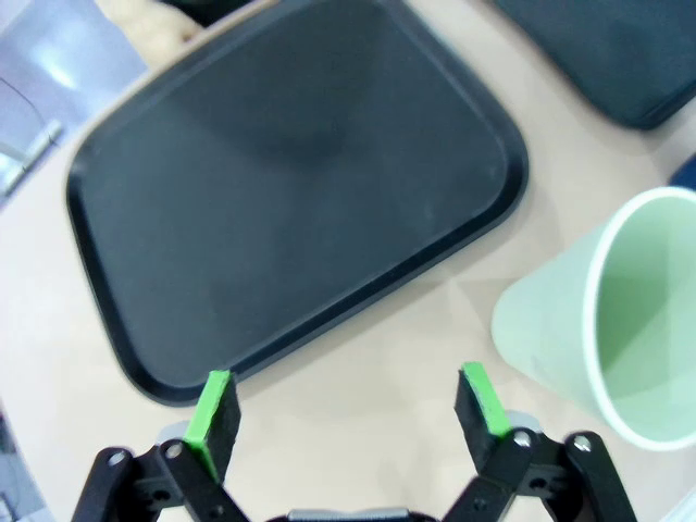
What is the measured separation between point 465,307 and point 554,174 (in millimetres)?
121

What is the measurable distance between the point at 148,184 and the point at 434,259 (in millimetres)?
232

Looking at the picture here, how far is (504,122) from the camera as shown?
259 mm

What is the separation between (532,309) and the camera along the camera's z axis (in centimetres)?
15.8

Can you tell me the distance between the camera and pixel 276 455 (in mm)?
256

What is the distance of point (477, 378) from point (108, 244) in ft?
0.988

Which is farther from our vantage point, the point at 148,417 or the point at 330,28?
the point at 330,28

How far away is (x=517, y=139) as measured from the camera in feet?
0.833

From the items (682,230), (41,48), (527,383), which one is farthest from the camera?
(41,48)

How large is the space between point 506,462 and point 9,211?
48.7 cm

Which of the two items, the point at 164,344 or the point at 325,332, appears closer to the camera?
the point at 325,332

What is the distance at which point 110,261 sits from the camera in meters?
0.286

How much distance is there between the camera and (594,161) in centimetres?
25.6

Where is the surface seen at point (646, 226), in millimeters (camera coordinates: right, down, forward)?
(119, -17, 124)

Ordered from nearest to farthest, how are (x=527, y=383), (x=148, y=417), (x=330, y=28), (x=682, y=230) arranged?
(x=682, y=230) → (x=527, y=383) → (x=148, y=417) → (x=330, y=28)

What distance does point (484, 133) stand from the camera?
0.871ft

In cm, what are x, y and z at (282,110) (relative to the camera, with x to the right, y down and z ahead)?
(-5.0, -12.2, 28.5)

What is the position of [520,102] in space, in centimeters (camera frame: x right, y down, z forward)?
(13.6, -13.0, 26.9)

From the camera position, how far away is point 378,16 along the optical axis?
0.946 ft

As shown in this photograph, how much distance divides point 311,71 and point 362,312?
0.633ft

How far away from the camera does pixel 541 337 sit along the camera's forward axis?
144 millimetres

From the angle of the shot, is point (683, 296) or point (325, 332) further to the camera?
point (325, 332)

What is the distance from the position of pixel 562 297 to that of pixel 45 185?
0.437 m
